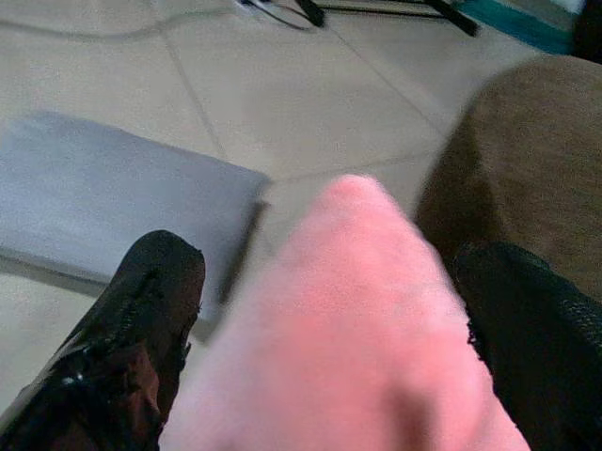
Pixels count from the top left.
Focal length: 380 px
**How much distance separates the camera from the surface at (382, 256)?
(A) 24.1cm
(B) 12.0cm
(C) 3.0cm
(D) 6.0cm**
(A)

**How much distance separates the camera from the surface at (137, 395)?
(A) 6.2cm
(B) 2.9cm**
(A)

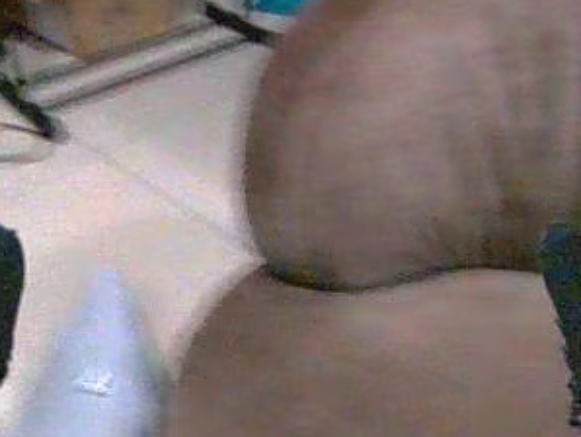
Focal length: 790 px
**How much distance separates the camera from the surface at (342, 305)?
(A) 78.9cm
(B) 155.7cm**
(A)

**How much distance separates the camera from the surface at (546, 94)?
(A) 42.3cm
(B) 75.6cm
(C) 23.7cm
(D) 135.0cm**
(B)

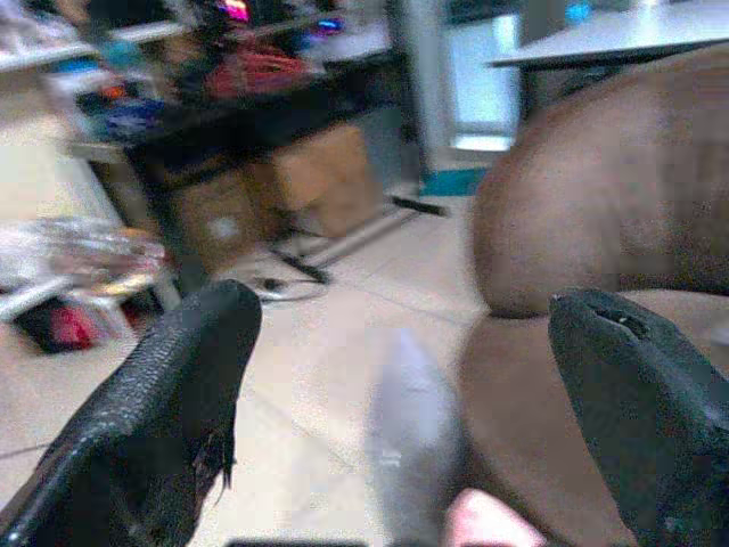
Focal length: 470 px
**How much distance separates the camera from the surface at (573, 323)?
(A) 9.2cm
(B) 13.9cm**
(A)

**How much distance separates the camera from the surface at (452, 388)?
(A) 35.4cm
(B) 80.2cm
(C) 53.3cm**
(B)

